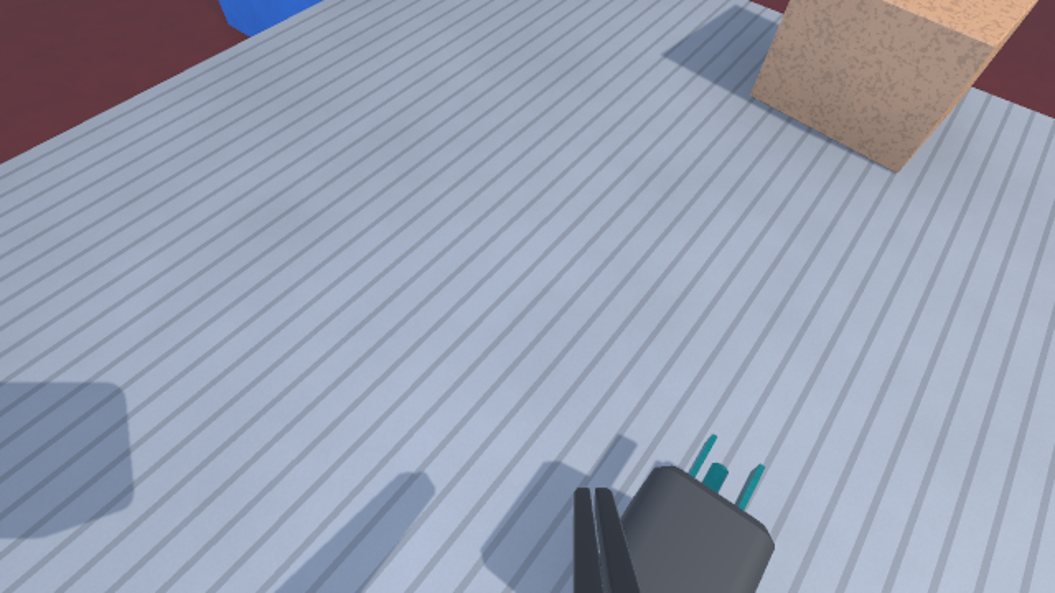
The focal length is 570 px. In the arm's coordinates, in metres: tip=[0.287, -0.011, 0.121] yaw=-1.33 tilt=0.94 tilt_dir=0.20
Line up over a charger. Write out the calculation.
Charger: at (694, 532)
Spot straight below the gripper: (565, 553)
Offset right in the image ≈ 0.024 m
Offset up in the image ≈ -0.002 m
Image right, in the arm's axes = (cos(yaw), sin(yaw)) = (cos(-1.33), sin(-1.33)) = (0.238, -0.971)
Image up, in the arm's axes = (-sin(yaw), cos(yaw)) = (0.971, 0.238)
Move = offset right × image right + offset up × image up = 0.024 × (0.238, -0.971) + (-0.002) × (0.971, 0.238) = (0.004, -0.024) m
Target = tip + move = (0.287, -0.011) + (0.004, -0.024) = (0.291, -0.035) m
Distance to move = √(0.004² + (-0.024)²) = 0.024 m
Lined up before moving (within 0.02 m)? 0.024 ≥ 0.02, so no
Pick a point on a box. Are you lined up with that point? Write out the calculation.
Box: at (882, 66)
Spot straight below the gripper: (565, 553)
Offset right in the image ≈ 0.123 m
Offset up in the image ≈ 0.167 m
Image right, in the arm's axes = (cos(yaw), sin(yaw)) = (cos(-1.33), sin(-1.33)) = (0.238, -0.971)
Image up, in the arm's axes = (-sin(yaw), cos(yaw)) = (0.971, 0.238)
Move = offset right × image right + offset up × image up = 0.123 × (0.238, -0.971) + 0.167 × (0.971, 0.238) = (0.191, -0.080) m
Target = tip + move = (0.287, -0.011) + (0.191, -0.080) = (0.478, -0.091) m
Distance to move = √(0.191² + (-0.080)²) = 0.207 m
Lined up (within 0.02 m)? 0.207 ≥ 0.02, so no
